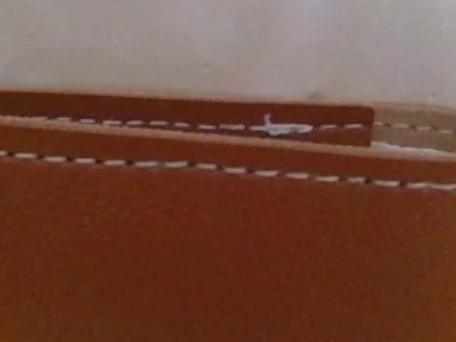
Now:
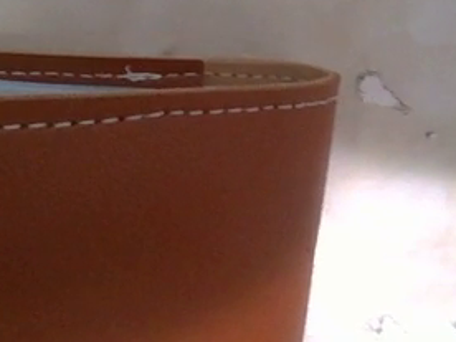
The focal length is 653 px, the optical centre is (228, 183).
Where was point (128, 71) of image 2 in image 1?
[266, 122]
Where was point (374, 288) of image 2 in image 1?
out of view
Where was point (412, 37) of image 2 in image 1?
out of view
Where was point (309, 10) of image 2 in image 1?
out of view
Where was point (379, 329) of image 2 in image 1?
out of view
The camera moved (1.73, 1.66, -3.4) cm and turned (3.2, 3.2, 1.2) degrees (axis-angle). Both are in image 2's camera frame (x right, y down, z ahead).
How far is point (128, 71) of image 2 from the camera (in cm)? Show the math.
Match in image 1: (266, 122)
Lens distortion: small
Without the rotation = (266, 122) rotated by (-3.2, -3.2, -1.2) degrees = (229, 158)
Shift in x = 229 - 128 = 101 px
Pixels from centre = 229 - 228 = 1 px
Depth = (focal length × move right - pixels from centre × move ahead) / shift = (653 × 1.73 - 1 × (-3.4)) / 101 = (1129.69 - (-3.4)) / 101 = 1133.09 / 101 = 11.2 cm
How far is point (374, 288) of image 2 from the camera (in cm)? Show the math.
Match in image 1: out of view, so can't triangulate
Estimated depth ≈ 13.9 cm
